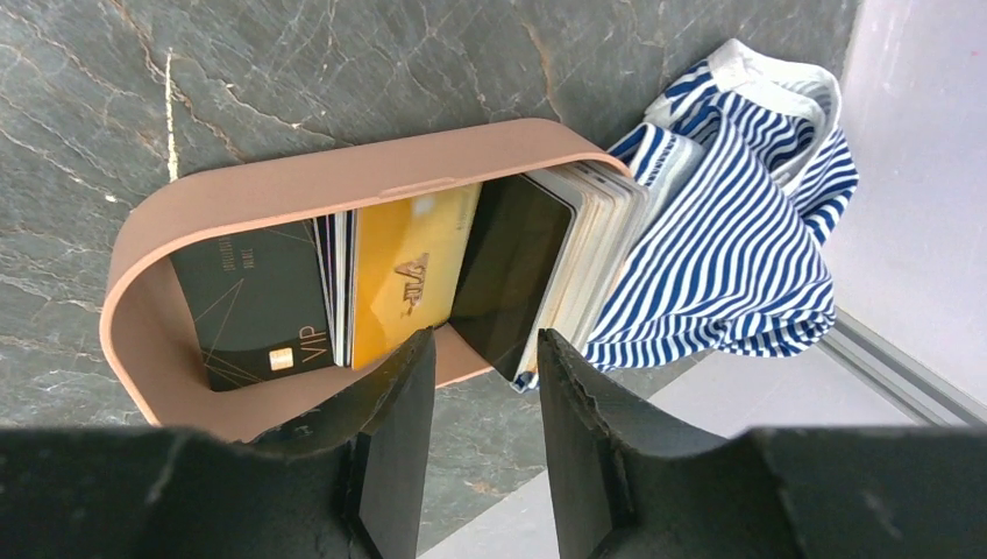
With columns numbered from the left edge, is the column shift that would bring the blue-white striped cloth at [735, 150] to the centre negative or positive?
Negative.

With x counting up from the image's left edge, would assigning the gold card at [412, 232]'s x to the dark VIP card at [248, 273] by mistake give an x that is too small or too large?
Too large.

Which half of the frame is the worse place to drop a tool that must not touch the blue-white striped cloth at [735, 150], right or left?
Right.

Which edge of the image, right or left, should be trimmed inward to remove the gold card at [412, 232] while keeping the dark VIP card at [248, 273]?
Right.

